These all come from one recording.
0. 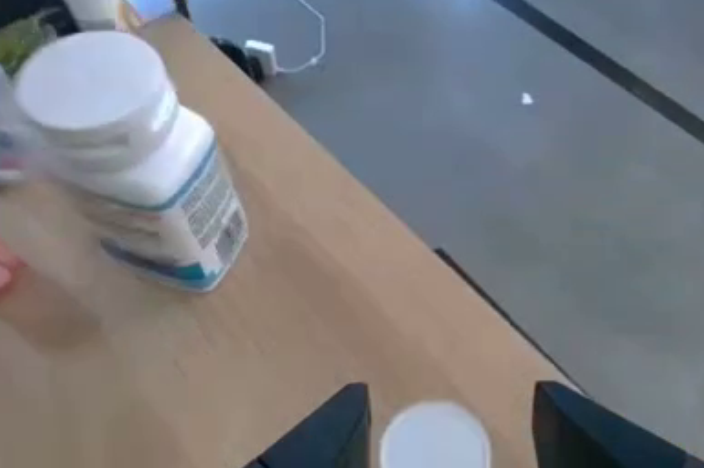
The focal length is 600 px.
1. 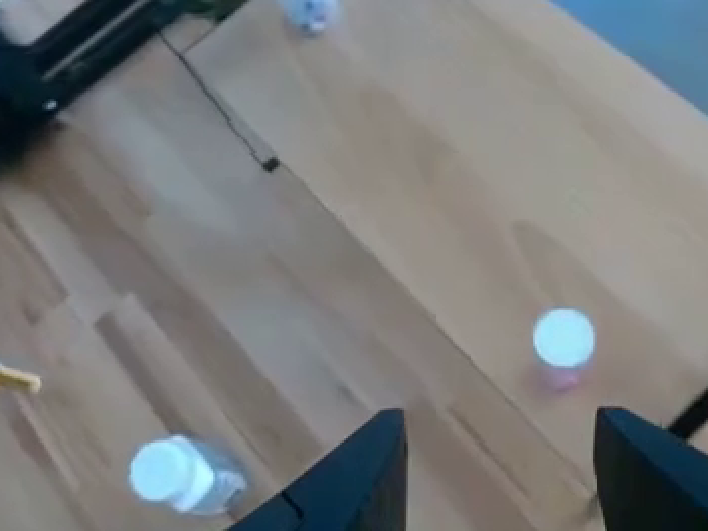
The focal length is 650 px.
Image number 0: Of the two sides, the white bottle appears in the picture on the left.
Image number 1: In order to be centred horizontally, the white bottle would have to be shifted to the right.
